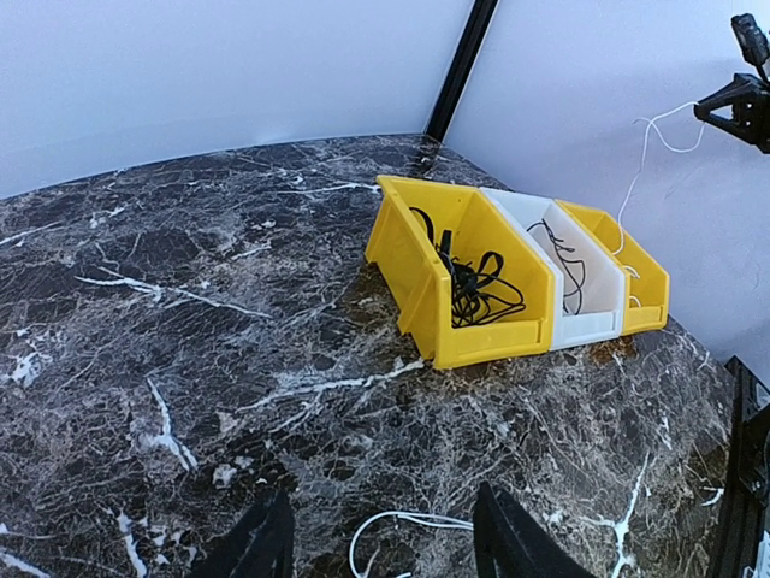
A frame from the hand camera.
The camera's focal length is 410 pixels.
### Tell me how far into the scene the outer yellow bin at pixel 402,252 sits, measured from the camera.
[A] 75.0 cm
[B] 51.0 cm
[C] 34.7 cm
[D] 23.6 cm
C

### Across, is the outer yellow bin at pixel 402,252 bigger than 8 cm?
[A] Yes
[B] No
A

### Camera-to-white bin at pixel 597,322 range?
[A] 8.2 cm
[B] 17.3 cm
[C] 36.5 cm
C

